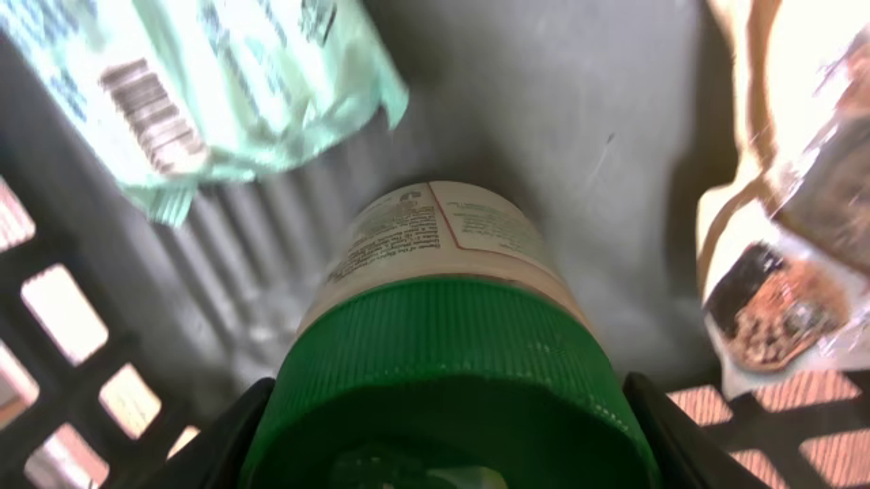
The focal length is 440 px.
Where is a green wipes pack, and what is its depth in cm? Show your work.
Pixel: (210, 88)
Edges: (64, 112), (403, 112)
Apparent span = 403 − 64 = 339 px
Physical span ≈ 7.7 cm
Depth = focal length × physical span / apparent span = 440 × 7.7 / 339 = 10.0 cm
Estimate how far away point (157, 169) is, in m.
0.11
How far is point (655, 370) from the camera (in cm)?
15.1
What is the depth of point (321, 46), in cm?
9.3
